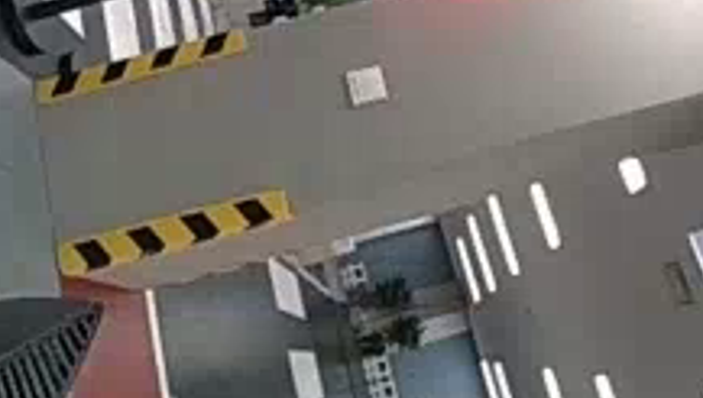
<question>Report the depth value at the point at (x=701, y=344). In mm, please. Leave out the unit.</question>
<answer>4104</answer>
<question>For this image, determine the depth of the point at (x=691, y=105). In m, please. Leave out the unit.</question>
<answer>2.422</answer>
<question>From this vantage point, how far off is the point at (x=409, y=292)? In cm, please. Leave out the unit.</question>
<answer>985.0</answer>
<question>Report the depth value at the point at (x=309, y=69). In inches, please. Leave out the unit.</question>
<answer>96.8</answer>
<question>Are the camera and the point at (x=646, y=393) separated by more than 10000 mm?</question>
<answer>nope</answer>
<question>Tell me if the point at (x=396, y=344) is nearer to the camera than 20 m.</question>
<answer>yep</answer>
